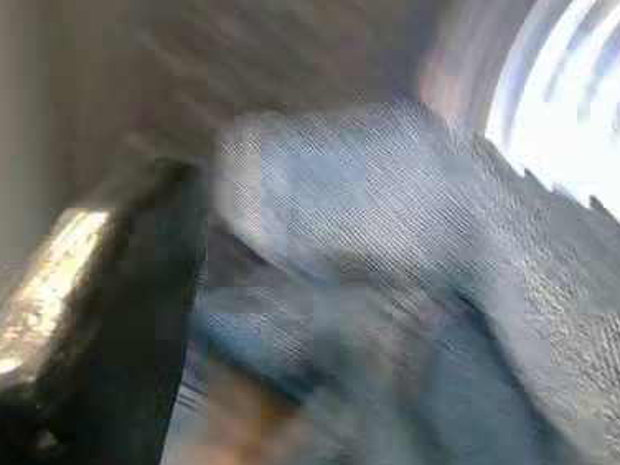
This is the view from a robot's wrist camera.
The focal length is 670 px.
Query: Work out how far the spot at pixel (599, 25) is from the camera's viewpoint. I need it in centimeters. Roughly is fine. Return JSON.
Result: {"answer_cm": 52}
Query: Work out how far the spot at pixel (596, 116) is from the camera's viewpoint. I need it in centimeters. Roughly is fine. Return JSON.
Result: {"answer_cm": 53}
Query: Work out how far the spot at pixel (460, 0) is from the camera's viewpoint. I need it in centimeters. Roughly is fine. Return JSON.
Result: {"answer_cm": 53}
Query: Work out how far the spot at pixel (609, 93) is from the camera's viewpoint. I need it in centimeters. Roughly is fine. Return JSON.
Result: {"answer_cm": 53}
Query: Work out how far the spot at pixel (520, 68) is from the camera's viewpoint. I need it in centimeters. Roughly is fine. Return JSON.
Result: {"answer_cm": 54}
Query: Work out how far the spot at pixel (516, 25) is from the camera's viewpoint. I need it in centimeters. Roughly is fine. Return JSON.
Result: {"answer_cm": 54}
